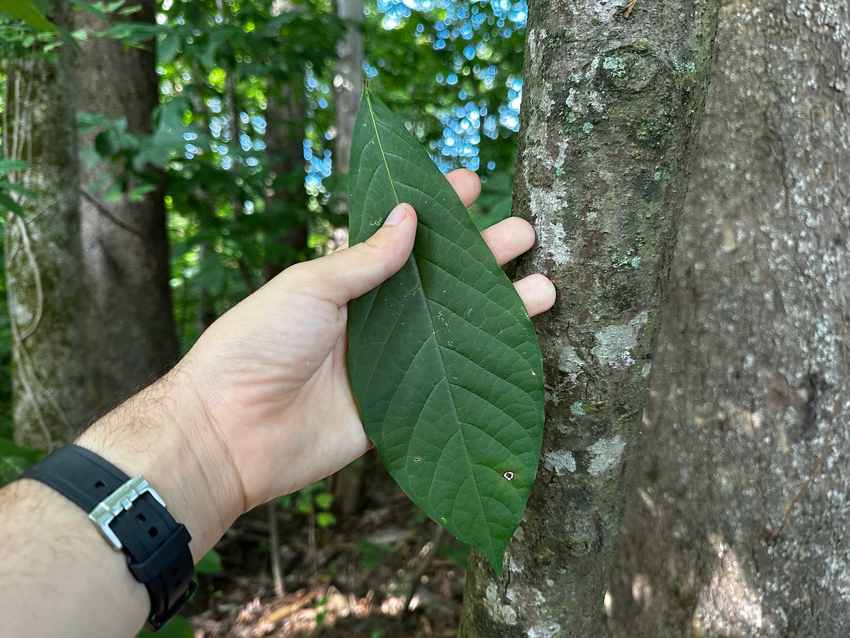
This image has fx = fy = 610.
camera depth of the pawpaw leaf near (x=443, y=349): 8.9 inches
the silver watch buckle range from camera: 8.9 inches
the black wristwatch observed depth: 8.8 inches
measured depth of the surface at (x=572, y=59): 8.0 inches
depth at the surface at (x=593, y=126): 8.0 inches
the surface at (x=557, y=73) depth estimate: 8.2 inches
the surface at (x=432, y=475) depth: 8.7 inches
